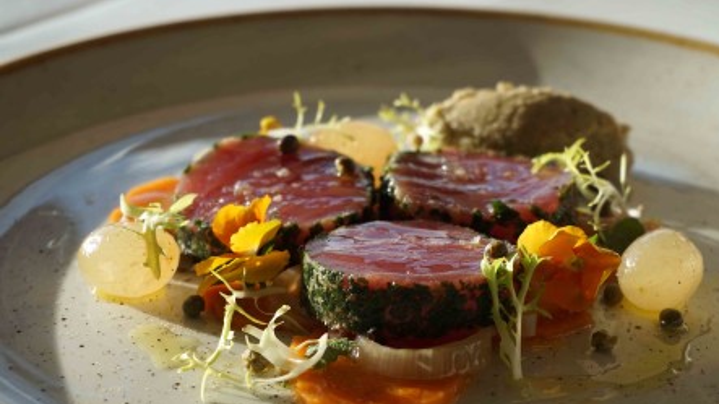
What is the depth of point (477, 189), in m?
0.414
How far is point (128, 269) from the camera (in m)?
0.385
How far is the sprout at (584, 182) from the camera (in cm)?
41.9
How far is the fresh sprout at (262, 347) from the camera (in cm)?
35.9
